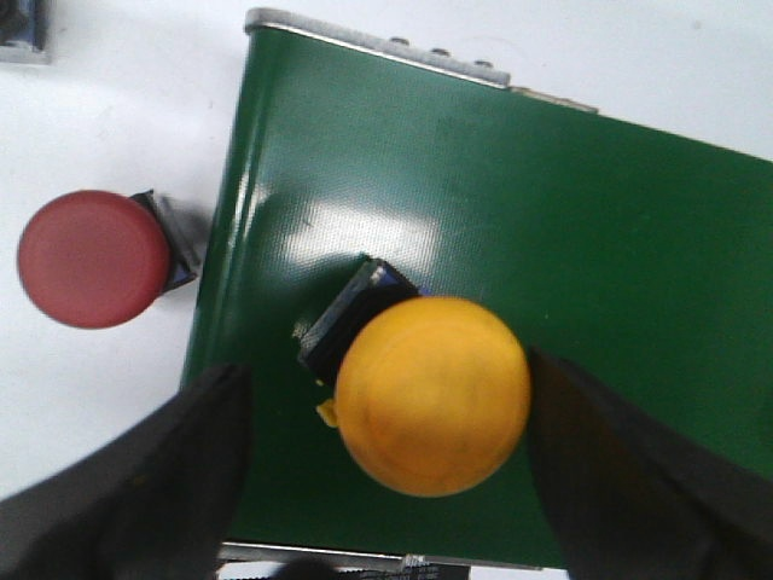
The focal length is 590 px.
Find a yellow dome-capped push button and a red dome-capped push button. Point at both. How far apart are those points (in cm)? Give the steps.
Yellow dome-capped push button: at (431, 394), depth ≈ 12.1 cm
Red dome-capped push button: at (92, 256), depth ≈ 16.2 cm
Gap in the image plane ≈ 9.4 cm
Depth gap = 16.2 − 12.1 = 4.1 cm
Distance = √(gap in the image plane² + depth gap²) = √(9.4² + 4.1²) = 10.3 cm
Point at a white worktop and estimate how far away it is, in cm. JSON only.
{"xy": [110, 134], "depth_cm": 23.0}
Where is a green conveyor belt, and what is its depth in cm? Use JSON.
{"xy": [580, 242], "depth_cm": 19.5}
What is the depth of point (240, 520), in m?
0.180
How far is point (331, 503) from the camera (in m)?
0.185
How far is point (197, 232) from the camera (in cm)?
23.8
